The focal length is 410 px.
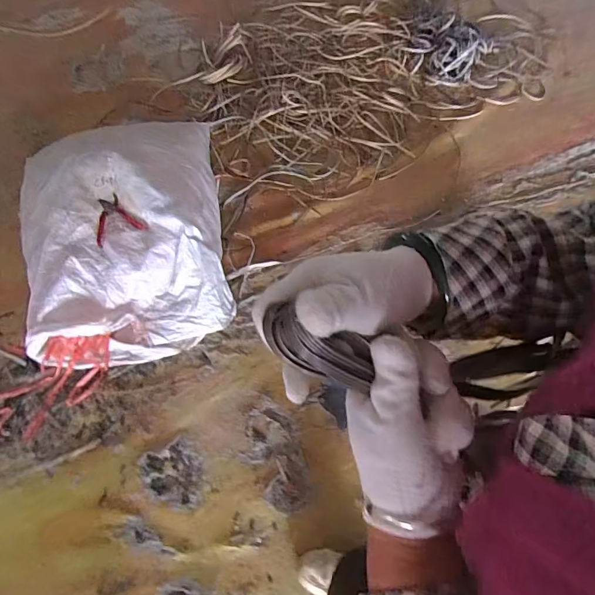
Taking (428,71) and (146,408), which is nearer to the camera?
(146,408)

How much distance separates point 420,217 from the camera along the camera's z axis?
57.71 inches

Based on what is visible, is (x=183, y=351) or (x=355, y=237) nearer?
(x=183, y=351)

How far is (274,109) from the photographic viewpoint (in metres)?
1.671

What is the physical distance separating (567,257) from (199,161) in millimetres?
1370

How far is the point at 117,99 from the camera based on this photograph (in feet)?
5.817

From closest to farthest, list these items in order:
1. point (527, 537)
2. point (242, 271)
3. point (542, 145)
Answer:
point (527, 537), point (242, 271), point (542, 145)

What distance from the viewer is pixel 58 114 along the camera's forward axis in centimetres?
171.4

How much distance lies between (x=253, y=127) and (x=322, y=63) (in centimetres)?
46.0

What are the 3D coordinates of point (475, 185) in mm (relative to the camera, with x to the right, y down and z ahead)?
(655, -414, 1505)

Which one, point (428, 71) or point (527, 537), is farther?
point (428, 71)

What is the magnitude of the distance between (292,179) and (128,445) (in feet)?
3.469

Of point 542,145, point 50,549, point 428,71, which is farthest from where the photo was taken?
point 428,71

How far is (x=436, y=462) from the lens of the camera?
0.224 meters

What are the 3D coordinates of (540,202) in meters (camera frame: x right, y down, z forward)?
(0.871, -0.341, 1.460)

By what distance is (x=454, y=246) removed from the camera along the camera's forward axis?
26.0 centimetres

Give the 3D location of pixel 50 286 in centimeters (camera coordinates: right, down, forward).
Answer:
(-73.0, -3.2, 120.5)

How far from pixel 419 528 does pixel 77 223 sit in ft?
4.382

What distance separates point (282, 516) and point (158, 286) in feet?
2.447

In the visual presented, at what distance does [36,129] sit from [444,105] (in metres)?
1.681

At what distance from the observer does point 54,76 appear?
1.683 meters

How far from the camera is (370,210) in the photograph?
4.875 ft

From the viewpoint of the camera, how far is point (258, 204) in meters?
1.501
